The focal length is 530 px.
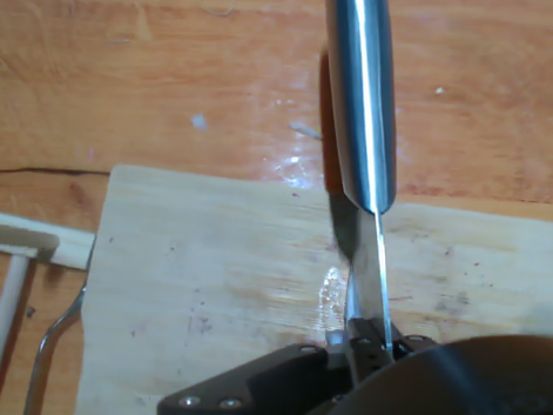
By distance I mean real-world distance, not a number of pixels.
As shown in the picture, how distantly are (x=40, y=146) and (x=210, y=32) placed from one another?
11.7cm

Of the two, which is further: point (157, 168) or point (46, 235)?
point (157, 168)

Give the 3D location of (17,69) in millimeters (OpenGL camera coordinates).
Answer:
(-152, 81, -314)

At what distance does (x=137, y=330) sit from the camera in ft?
0.874

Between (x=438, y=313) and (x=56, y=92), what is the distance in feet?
0.797

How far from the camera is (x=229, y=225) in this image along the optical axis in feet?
0.891

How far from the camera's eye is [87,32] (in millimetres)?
315

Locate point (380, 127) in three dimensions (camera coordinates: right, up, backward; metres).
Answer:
(0.036, 0.027, -0.182)

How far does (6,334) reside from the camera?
0.281 meters

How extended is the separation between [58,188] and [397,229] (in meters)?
0.188

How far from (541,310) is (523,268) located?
0.85 inches

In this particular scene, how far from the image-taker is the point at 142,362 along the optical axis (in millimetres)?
264

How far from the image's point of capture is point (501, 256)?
0.260 m

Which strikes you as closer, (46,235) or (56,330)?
(46,235)

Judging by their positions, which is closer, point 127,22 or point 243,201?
point 243,201

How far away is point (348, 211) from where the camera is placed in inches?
10.60

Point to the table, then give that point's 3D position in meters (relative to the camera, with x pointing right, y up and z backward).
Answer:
(73, 91), at (-0.117, 0.067, -0.309)

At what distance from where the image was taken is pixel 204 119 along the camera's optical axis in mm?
300

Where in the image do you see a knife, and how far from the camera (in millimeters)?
(362, 101), 181 millimeters
